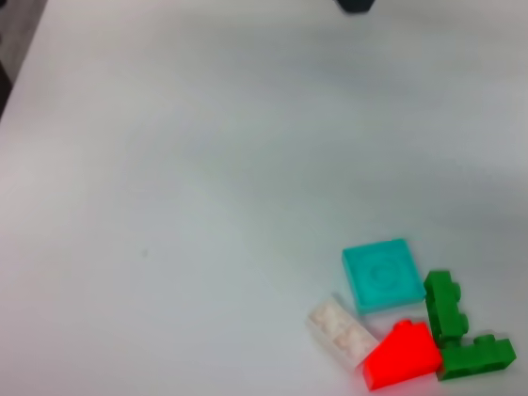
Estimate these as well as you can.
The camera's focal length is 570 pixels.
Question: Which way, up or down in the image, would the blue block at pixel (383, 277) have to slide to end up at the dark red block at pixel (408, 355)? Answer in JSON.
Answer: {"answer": "down"}

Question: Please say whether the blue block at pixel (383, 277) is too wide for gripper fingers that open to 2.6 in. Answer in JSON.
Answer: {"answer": false}

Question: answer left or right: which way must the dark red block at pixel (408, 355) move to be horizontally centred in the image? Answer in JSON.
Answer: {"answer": "left"}

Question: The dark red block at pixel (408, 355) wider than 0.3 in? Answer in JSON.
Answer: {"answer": true}

